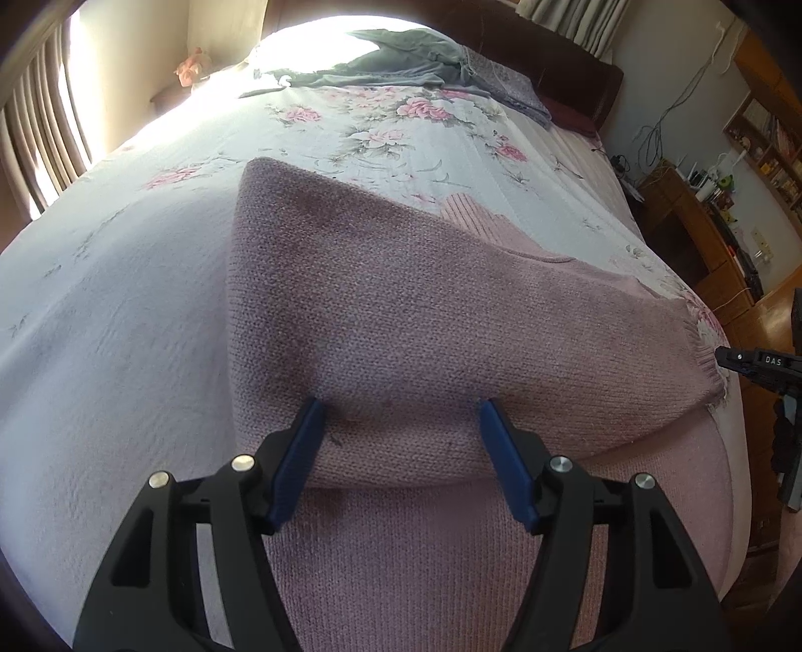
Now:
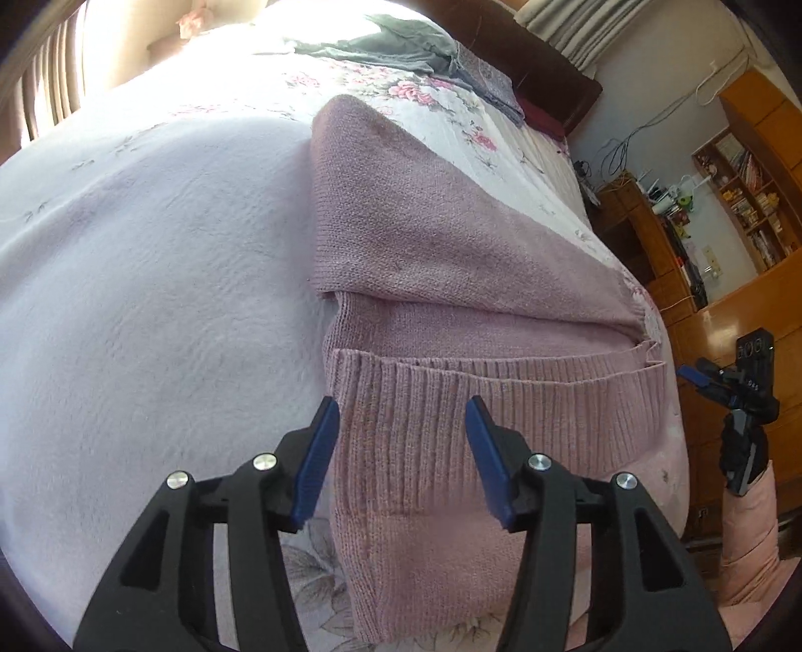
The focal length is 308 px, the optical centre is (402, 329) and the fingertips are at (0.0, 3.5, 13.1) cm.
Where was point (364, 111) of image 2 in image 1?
[284, 180]
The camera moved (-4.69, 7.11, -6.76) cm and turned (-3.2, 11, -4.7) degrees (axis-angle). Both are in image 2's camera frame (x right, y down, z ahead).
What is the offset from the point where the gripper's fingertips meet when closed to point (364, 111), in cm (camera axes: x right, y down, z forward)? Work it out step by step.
Same point in image 1: (284, 180)
Lens distortion: significant, but it mostly cancels in the depth
With the camera's turn undone = (284, 180) rotated by (3.2, -11, 4.7) degrees = (220, 129)
Parallax in x = 220 - 364 = -144 px
Pixels from centre = 220 - 402 = -182 px
Depth = (focal length * move right - pixels from centre * move ahead) / parallax = (308 * (-4.69) - (-182) * (-6.76)) / (-144) = (-1444.52 - 1230.32) / (-144) = -2674.84 / (-144) = 18.6 cm
Right of the camera ~ -2.8 cm
Down from the camera ~ -16.2 cm
From the fingertips = (right, down, depth) - fingertips = (-2.8, -16.2, 18.6) - (0.0, 3.5, 13.1) = (-2.8, -19.7, 5.5) cm
Between the fingers? no
